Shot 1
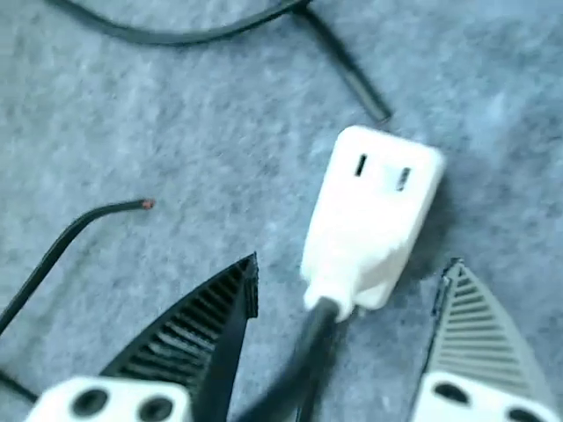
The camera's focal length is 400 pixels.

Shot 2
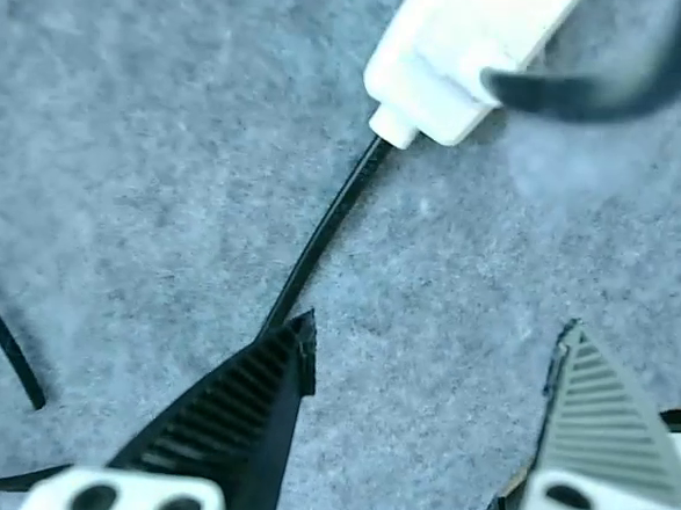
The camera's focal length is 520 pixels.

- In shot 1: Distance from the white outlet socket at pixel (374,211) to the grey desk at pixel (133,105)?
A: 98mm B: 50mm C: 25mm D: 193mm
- A
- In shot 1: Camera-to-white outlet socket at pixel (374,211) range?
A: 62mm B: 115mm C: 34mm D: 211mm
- B
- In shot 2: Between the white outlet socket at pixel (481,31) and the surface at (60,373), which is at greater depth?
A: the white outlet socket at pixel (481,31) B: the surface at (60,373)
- B
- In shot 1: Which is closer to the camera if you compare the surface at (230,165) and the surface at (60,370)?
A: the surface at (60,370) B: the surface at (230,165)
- B
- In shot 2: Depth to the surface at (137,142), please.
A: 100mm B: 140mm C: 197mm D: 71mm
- B
